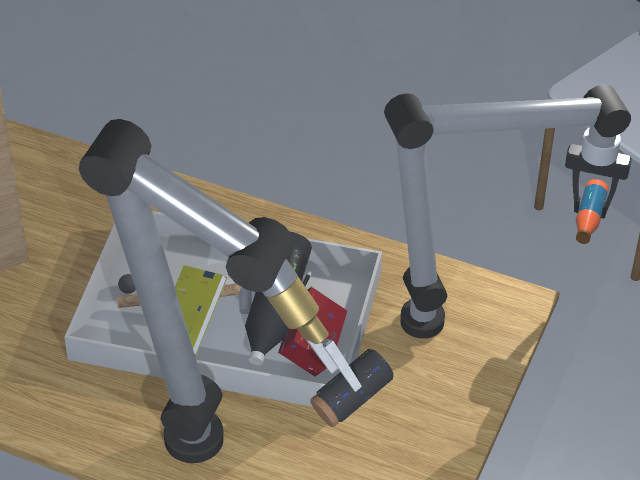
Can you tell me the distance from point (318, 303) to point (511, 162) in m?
1.779

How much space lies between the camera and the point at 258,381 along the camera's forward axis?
11.855 feet

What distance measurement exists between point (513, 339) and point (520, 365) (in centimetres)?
7.3

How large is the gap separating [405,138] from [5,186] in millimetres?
937

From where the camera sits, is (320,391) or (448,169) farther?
(448,169)

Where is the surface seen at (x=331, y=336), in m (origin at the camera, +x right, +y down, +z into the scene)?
(0.024, 0.205, 3.684)

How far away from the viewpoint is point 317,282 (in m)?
3.869

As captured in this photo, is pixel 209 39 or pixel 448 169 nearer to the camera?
pixel 448 169

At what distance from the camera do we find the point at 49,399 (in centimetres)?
364.0

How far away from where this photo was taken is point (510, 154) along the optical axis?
5.367 meters

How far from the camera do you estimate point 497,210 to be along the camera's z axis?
5.201 meters

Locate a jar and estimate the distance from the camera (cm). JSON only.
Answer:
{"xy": [343, 394], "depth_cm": 320.8}

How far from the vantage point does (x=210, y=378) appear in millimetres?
3644

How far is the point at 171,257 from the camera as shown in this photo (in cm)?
391.7

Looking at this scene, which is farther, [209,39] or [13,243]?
[209,39]

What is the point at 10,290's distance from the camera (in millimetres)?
3849

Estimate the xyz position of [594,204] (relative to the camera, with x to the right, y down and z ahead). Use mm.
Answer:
(582, -75, 3685)

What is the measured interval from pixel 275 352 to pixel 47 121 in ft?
6.493
